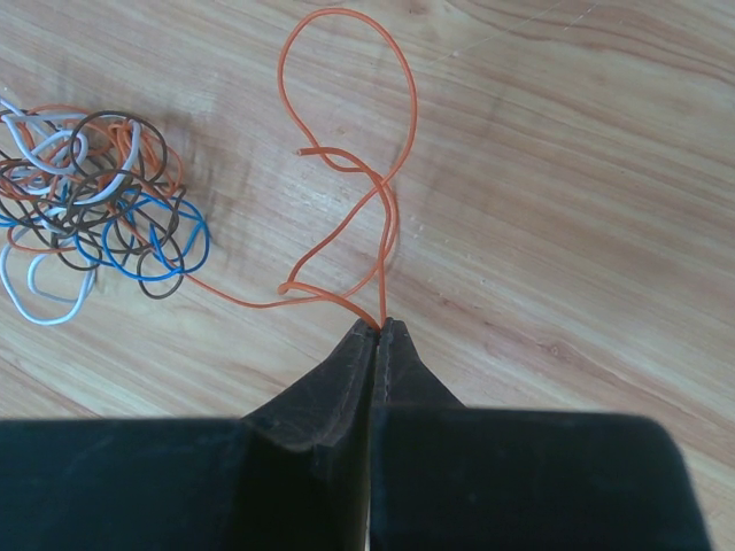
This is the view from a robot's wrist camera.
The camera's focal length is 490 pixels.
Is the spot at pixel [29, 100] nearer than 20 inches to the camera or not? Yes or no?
yes
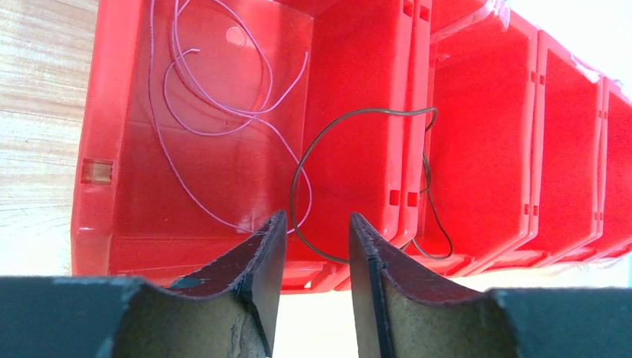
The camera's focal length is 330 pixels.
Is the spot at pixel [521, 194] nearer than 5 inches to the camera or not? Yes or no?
no
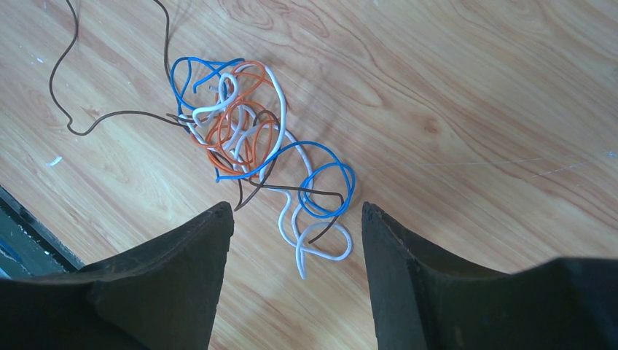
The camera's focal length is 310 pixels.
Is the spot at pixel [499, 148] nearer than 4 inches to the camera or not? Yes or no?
no
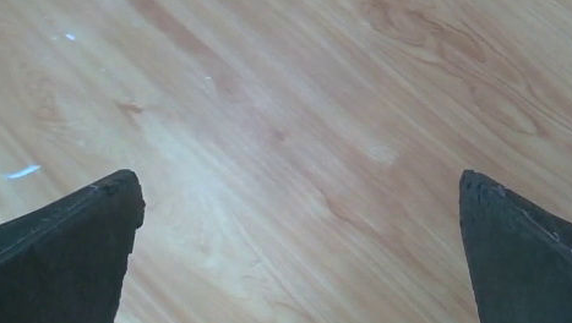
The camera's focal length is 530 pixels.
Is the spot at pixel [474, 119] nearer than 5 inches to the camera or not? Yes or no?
no
